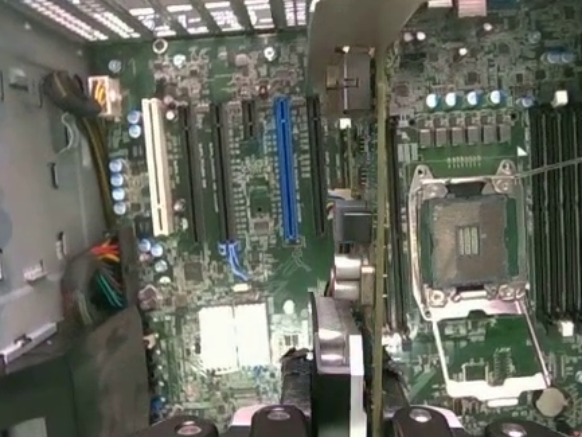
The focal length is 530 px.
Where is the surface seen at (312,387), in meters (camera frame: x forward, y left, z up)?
(0.124, -0.005, -0.040)

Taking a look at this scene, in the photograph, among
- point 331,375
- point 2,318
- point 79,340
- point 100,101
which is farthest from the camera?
point 100,101

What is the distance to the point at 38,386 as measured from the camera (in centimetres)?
23.2

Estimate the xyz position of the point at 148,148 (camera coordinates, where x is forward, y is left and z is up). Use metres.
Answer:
(0.334, 0.089, 0.044)

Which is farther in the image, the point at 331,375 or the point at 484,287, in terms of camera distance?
the point at 484,287

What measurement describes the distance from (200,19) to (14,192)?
139 millimetres

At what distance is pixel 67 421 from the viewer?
241mm

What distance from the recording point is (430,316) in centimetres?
33.9

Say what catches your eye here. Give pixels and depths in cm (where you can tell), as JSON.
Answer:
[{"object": "bare CPU socket", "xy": [467, 240], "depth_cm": 34.4}, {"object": "motherboard", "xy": [233, 340], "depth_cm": 35.1}, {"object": "gpu", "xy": [358, 328]}]

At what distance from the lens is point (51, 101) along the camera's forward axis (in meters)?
0.291

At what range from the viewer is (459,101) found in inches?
13.21

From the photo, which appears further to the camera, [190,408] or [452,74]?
[190,408]

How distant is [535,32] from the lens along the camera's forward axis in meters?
0.330

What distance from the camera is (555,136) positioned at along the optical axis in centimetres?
33.2

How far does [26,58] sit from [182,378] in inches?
8.54

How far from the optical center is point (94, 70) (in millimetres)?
343

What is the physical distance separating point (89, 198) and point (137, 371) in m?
0.110

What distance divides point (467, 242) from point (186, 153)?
192 mm
